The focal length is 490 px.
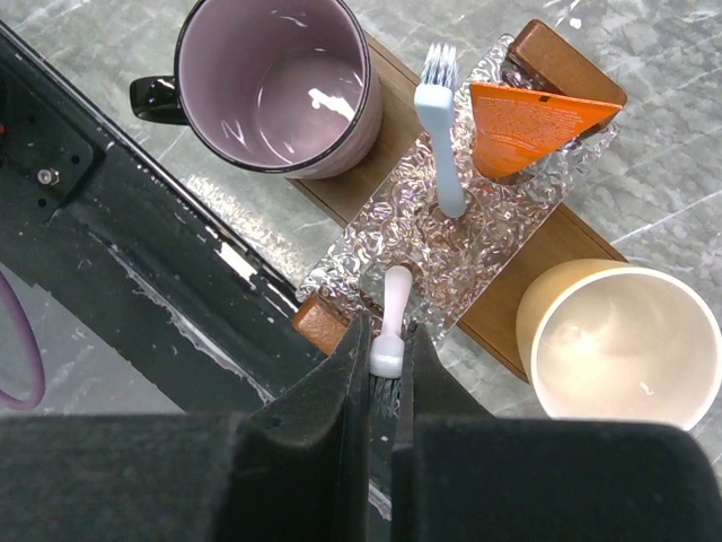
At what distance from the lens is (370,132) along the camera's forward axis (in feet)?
0.859

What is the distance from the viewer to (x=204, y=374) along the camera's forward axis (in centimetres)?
36.8

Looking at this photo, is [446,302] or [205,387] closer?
[446,302]

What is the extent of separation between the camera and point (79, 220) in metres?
0.369

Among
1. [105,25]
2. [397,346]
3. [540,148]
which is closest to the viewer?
[397,346]

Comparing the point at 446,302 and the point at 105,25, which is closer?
the point at 446,302

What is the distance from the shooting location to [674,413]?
0.655ft

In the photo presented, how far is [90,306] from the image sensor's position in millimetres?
376

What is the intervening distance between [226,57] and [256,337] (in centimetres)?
18.9

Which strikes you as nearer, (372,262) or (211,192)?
(372,262)

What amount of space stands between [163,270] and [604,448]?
1.213 feet

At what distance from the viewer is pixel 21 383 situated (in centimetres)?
39.5

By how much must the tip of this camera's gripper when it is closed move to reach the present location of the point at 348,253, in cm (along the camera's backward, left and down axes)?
(-10.9, 1.6, -2.7)

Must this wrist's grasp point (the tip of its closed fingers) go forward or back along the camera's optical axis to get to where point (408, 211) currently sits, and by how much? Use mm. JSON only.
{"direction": "forward", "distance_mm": 100}

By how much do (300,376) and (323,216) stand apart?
0.116 meters

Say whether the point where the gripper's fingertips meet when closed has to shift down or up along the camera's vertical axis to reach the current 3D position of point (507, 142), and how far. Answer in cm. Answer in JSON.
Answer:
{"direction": "up", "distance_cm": 6.9}

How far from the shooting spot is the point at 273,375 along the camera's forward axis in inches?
14.23

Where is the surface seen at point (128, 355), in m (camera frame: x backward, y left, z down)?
(-0.376, 0.169, 0.062)

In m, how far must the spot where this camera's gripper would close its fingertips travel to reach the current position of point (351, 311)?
0.112

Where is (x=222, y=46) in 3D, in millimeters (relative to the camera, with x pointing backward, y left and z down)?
(-246, 67, -110)

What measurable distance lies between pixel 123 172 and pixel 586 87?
307 mm

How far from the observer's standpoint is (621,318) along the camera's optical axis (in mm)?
266

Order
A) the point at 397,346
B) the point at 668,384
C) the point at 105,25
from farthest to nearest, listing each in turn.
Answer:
the point at 105,25 → the point at 668,384 → the point at 397,346

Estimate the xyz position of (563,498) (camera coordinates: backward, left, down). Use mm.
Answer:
(-29, -12, 14)

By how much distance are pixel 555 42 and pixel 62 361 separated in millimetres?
395

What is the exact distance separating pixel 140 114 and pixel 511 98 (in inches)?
7.23

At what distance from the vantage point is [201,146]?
0.351 metres
